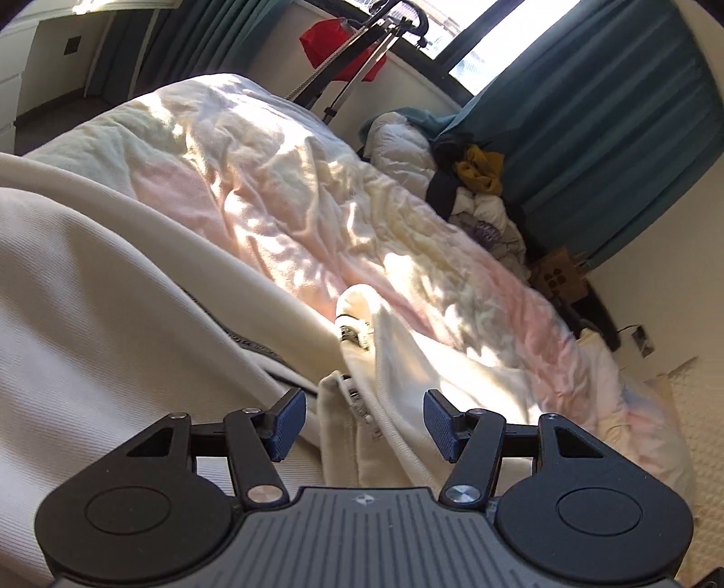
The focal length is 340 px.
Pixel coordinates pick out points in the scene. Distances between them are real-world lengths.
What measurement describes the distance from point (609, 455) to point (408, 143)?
4.088 feet

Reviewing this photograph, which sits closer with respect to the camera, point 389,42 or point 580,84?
point 389,42

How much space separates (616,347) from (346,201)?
184.0cm

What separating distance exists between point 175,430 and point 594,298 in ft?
6.927

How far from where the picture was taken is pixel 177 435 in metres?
0.078

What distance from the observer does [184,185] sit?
274 millimetres

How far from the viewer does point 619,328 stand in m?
1.580

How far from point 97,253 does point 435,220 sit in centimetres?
59.2

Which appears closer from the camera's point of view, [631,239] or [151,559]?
[151,559]

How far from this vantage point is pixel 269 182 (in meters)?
0.354

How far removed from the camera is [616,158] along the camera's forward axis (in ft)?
4.508

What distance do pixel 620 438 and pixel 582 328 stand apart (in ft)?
1.949

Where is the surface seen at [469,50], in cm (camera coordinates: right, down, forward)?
(52.4, -132.7, 125.8)

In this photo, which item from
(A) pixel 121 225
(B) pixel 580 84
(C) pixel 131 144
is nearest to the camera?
(A) pixel 121 225

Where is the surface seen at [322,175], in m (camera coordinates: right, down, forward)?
(-0.063, -0.197, 0.452)

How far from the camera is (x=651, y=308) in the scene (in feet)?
4.664

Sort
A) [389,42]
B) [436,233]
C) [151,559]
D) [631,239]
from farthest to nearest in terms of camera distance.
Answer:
[631,239]
[389,42]
[436,233]
[151,559]

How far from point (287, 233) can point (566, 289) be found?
1.783 metres

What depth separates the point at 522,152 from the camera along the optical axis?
4.724ft

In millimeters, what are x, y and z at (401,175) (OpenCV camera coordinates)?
(115, -458, 1054)

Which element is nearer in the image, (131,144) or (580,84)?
(131,144)

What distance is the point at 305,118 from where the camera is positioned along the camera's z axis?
518 millimetres

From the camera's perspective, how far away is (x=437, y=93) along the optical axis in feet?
4.355
